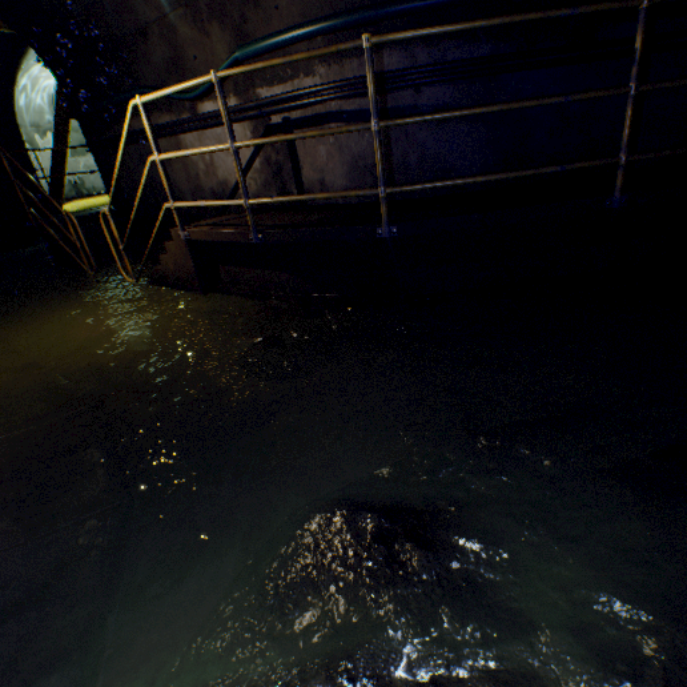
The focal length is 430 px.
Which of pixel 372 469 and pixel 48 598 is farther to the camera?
pixel 372 469

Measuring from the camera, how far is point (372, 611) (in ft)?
4.67

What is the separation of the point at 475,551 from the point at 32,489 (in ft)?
7.81

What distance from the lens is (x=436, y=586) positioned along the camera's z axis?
145 cm

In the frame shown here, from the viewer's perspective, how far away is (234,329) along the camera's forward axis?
4678 mm

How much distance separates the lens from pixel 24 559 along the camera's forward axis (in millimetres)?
1976

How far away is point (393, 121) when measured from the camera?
3194 millimetres

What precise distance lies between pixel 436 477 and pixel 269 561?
89 cm

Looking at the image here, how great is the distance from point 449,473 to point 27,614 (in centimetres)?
188

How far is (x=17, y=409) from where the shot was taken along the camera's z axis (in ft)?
11.1

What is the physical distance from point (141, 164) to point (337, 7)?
4798 mm

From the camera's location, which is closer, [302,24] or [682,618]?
[682,618]

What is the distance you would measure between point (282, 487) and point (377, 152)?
2.50 meters

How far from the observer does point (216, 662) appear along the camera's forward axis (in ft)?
4.74

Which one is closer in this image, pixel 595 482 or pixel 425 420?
pixel 595 482

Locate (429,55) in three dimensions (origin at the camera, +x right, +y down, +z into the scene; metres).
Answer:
(0.82, -2.69, 4.10)

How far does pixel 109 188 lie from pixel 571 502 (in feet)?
31.7

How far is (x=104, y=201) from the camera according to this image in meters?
17.3

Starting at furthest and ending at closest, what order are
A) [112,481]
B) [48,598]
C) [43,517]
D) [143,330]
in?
1. [143,330]
2. [112,481]
3. [43,517]
4. [48,598]

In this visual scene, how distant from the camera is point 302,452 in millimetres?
2591

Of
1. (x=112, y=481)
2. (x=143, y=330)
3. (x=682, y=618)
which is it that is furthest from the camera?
(x=143, y=330)

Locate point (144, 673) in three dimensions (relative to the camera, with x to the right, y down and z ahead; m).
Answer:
(-0.73, 1.22, 1.57)

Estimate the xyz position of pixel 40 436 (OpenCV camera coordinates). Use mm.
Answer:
(-2008, 630, 2963)
